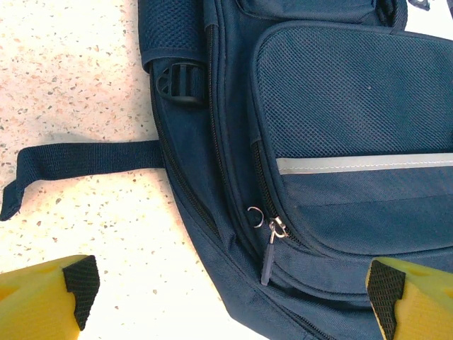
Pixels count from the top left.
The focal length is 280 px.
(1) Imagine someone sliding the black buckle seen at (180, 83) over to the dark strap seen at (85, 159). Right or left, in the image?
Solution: left
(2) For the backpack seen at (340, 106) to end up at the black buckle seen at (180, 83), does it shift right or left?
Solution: left
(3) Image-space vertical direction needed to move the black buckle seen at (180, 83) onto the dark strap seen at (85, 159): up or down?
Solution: down
